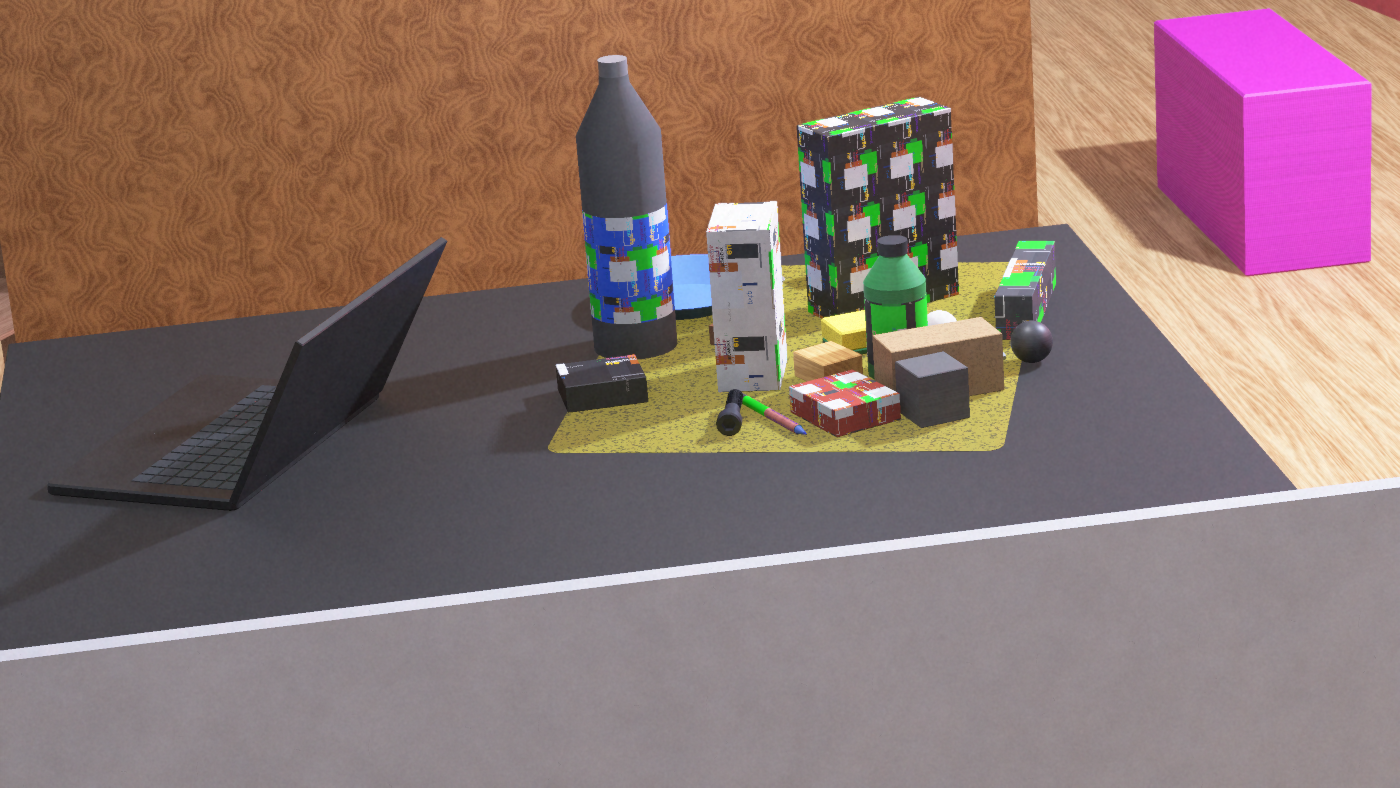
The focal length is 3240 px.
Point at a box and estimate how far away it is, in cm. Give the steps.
Location: (747, 296)
Edges: (740, 203), (753, 390)
Apparent span = sqrt((753 - 740)^2 + (390 - 203)^2) = 187 px
Real span: about 18.8 cm
Distance = focal length * real span / apparent span = 3240 * 18.8 / 187 = 325.7 cm
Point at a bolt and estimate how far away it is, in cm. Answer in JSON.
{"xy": [731, 414], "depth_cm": 313.5}
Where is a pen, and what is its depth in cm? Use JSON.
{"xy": [772, 415], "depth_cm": 316.6}
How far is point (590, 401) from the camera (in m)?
3.23
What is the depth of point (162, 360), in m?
3.47
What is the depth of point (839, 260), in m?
3.40
